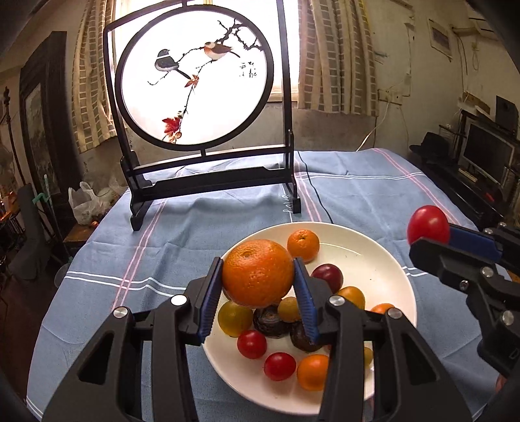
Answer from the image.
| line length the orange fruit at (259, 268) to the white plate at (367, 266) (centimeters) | 21.5 |
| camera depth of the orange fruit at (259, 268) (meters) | 0.103 |
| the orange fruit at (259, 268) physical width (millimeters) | 40 |
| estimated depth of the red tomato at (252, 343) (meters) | 0.162 |
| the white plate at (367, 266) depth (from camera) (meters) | 0.245 |
